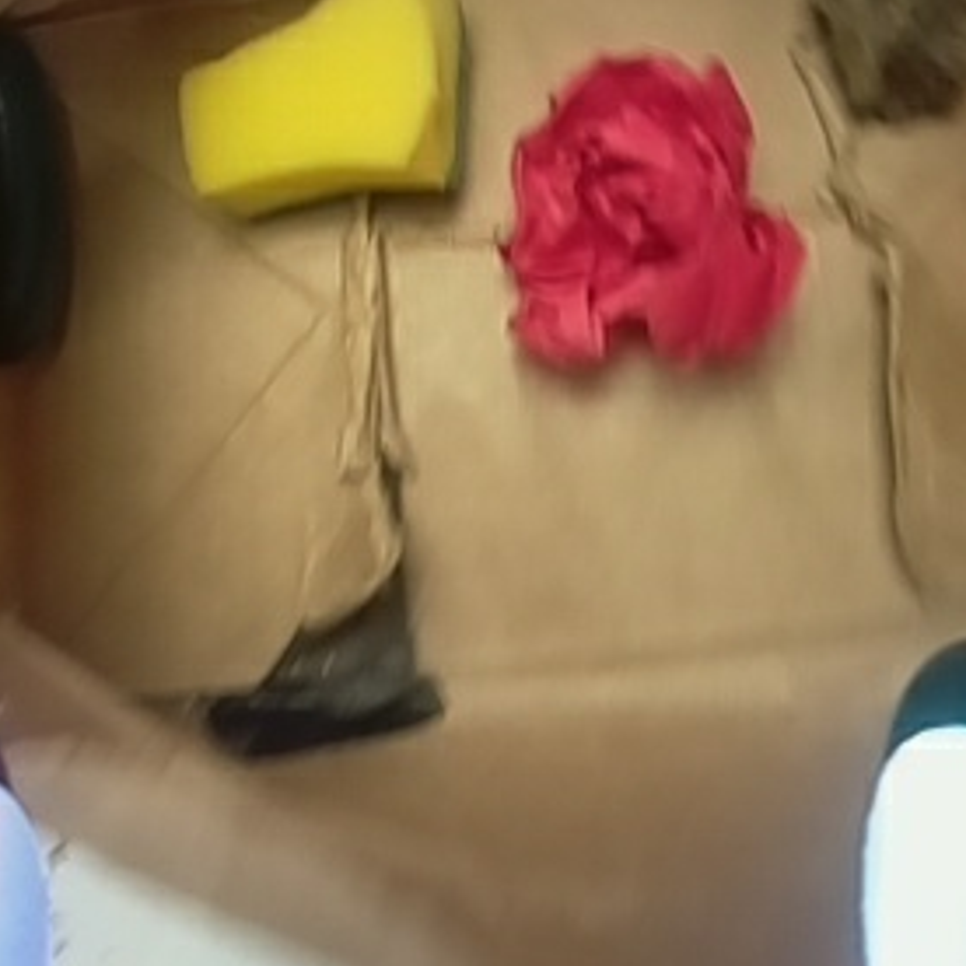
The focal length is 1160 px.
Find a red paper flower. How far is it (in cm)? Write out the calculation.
Pixel: (638, 232)
Endpoints: (648, 54), (657, 347)
Span in pixels = √((657 − 648)² + (347 − 54)²) = 293 px
Physical span ≈ 5.7 cm
Distance from the camera = focal length × physical span ÷ span in pixels = 1160 × 5.7 ÷ 293 = 22.6 cm
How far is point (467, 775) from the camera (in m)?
0.24
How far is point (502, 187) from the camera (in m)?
0.26
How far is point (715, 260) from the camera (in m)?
0.21
